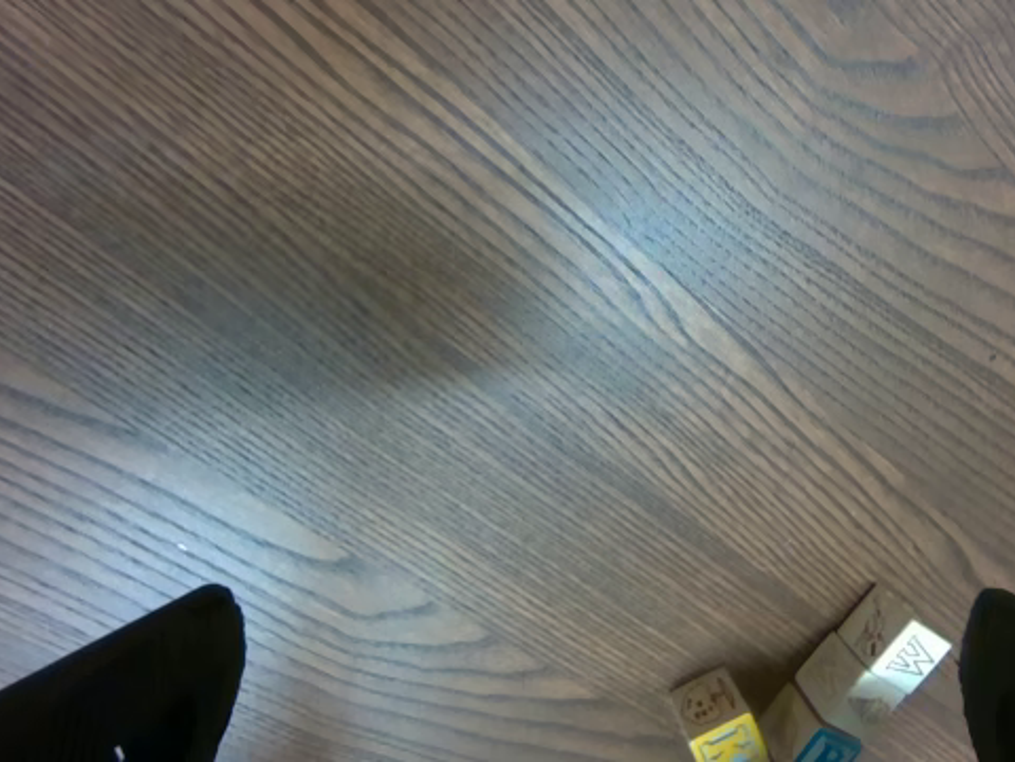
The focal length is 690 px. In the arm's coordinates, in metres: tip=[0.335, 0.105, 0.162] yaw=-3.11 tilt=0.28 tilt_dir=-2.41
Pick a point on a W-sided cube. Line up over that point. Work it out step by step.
W-sided cube: at (897, 646)
Going straight down, the gripper lands at: (494, 348)
Offset right in the image ≈ 0.170 m
Offset up in the image ≈ -0.135 m
Image right, in the arm's axes = (cos(yaw), sin(yaw)) = (cos(-3.11), sin(-3.11)) = (-1.000, -0.032)
Image up, in the arm's axes = (-sin(yaw), cos(yaw)) = (0.032, -1.000)
Move = offset right * image right + offset up * image up = 0.170 * (-1.000, -0.032) + (-0.135) * (0.032, -1.000) = (-0.174, 0.130) m
Target = tip + move = (0.335, 0.105) + (-0.174, 0.130) = (0.161, 0.235) m
Distance to move = sqrt((-0.174)^2 + 0.130^2) = 0.217 m
Lined up before the move (within 0.02 m)? 0.217 >= 0.02, so no
